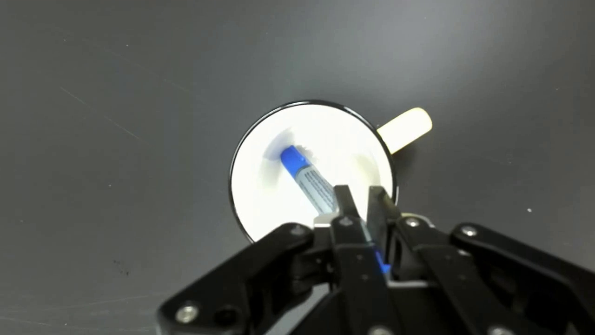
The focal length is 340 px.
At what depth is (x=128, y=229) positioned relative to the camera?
12.26 inches

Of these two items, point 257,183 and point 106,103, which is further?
point 106,103

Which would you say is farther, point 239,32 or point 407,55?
point 239,32

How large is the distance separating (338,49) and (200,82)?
120 millimetres

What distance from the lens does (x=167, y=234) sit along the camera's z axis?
0.994 feet

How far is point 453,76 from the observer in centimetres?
25.0

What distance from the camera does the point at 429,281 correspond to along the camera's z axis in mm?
94

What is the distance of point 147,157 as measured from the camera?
0.306 meters

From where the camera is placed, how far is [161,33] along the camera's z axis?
30.1 cm

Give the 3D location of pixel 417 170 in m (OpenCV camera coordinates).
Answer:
(0.089, 0.001, 0.257)

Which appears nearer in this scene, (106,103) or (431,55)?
(431,55)

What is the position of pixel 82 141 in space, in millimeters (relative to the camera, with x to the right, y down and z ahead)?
(-203, -26, 320)

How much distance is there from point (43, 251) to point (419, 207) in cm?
35.1

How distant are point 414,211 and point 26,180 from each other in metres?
0.365

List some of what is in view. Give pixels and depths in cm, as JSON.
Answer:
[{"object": "marker", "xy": [312, 184], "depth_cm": 21.3}]

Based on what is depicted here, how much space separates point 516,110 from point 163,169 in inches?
11.17

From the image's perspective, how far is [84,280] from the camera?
32.3 cm

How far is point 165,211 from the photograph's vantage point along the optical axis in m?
0.303
